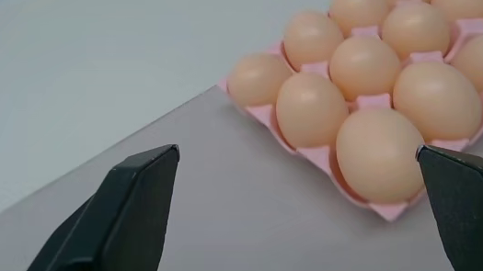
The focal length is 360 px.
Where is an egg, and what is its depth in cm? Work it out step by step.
Position in the image: (378, 141)
Edge pixels: (379, 108), (379, 203)
Size in the image = 203 - 108 = 95 px
Actual size ≈ 4.8 cm
Depth = focal length · actual size / size in the image = 360 · 4.8 / 95 = 18.2 cm
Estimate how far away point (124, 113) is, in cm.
27.4
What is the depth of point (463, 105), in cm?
17.7
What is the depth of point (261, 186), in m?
0.21
